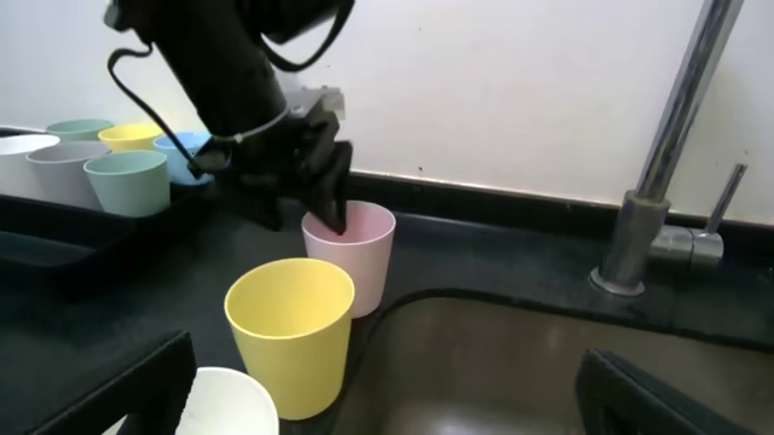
Q1. If someone said the faucet at 662,169 is to the right of the pink cup at 359,247 in this photo, would they be wrong? Format: JSON
A1. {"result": "no"}

Q2. When listing objects in order starting from the image's right edge, does the faucet at 662,169 come after or before the gripper? Format: JSON
A2. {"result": "before"}

